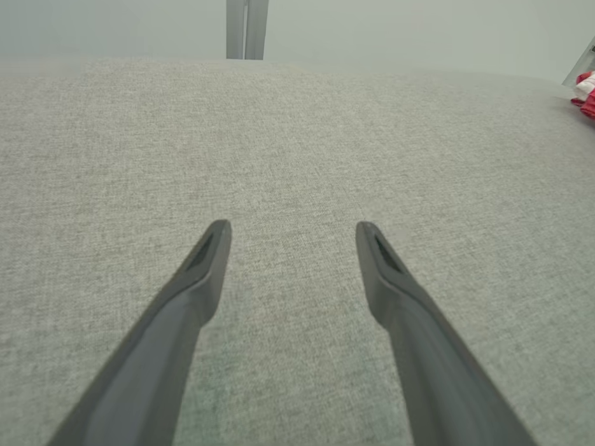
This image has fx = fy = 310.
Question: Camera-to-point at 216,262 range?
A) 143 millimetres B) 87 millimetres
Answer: B

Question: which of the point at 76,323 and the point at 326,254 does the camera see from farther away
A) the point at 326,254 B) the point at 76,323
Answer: A

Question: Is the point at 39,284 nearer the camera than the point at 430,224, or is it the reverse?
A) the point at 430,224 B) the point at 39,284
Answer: B

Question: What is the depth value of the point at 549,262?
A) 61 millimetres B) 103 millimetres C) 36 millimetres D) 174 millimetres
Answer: D

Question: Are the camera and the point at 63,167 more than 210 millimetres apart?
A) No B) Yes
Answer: A

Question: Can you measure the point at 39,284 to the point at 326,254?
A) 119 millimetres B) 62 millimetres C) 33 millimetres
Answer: A

